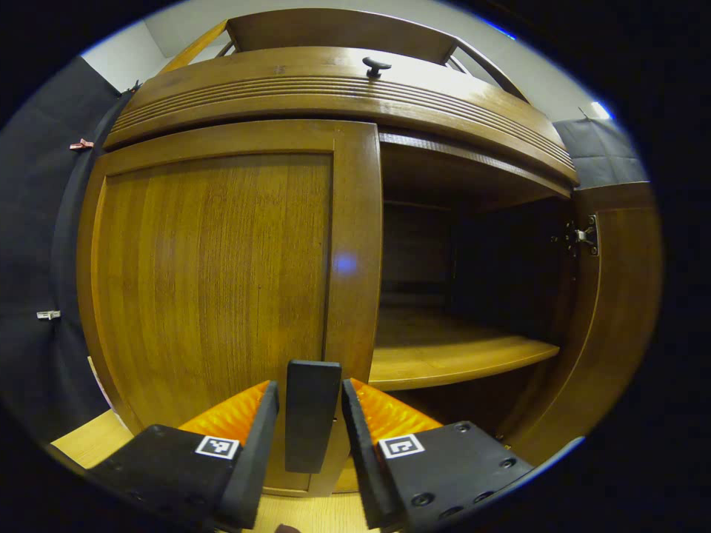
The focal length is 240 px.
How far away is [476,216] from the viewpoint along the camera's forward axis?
0.444 metres

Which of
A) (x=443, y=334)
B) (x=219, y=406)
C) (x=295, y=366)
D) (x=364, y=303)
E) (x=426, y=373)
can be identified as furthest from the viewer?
(x=443, y=334)

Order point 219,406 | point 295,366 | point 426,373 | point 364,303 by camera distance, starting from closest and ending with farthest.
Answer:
point 219,406 < point 295,366 < point 364,303 < point 426,373

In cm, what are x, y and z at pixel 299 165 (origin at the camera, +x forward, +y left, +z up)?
(14.3, 3.5, 7.8)

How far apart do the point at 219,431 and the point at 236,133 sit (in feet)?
0.676

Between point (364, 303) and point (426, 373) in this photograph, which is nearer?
point (364, 303)

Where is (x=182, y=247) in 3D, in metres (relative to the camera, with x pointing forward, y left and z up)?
(0.134, 0.120, 0.016)

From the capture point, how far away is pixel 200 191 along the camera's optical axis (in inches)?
5.23

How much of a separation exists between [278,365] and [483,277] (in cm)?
41.3

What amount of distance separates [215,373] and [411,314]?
1.242ft

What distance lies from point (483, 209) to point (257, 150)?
0.426 metres

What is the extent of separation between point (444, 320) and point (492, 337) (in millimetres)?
116

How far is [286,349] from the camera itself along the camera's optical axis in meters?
0.149

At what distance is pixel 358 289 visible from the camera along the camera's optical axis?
0.501ft

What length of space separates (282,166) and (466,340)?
31.6cm

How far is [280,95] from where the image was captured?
0.134 meters

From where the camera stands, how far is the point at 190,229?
0.134 m

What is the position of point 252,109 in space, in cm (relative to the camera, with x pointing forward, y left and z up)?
(13.1, 7.0, 13.9)

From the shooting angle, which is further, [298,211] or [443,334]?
[443,334]

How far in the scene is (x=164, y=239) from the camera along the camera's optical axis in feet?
0.428

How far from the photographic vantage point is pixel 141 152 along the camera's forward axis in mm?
115

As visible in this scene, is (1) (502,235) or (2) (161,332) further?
(1) (502,235)

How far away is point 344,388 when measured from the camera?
12.7 cm
